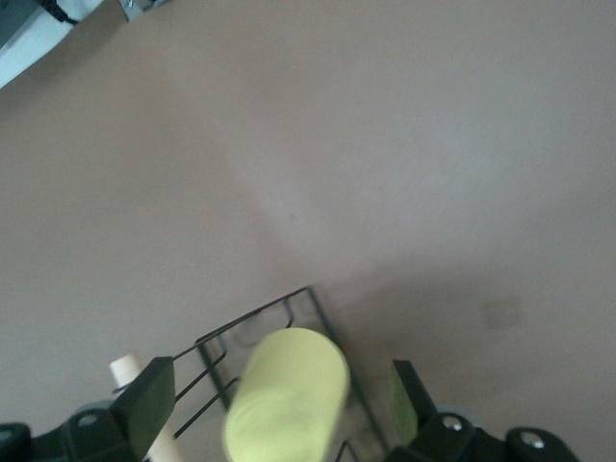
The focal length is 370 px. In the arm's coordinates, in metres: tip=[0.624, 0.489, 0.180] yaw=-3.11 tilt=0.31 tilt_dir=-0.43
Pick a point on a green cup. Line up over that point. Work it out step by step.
Green cup: at (287, 403)
Where the gripper would land: (352, 301)
Gap right in the picture: about -0.007 m
Gap up in the picture: about -0.026 m
Picture right, in the arm's axes = (cos(yaw), sin(yaw)) = (cos(-3.11), sin(-3.11)) = (-1.000, -0.032)
Picture up, in the arm's axes = (-sin(yaw), cos(yaw)) = (0.032, -1.000)
Move = gap right * picture right + gap up * picture up = -0.007 * (-1.000, -0.032) + (-0.026) * (0.032, -1.000) = (0.006, 0.026) m
Goal = tip + move = (0.624, 0.489) + (0.006, 0.026) = (0.630, 0.515) m
Length of the move = sqrt(0.006^2 + 0.026^2) = 0.027 m
Lined up to begin with (within 0.02 m)? 0.027 >= 0.02, so no
